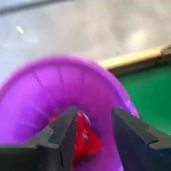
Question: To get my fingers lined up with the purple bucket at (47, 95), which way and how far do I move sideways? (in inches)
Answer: That's 2.6 inches to the left.

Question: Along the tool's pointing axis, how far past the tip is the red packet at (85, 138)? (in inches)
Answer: Something like 4.1 inches.

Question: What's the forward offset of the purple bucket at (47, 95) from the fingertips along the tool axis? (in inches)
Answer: About 5.1 inches, forward only.

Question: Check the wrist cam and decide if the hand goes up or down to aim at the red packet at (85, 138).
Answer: It's down.

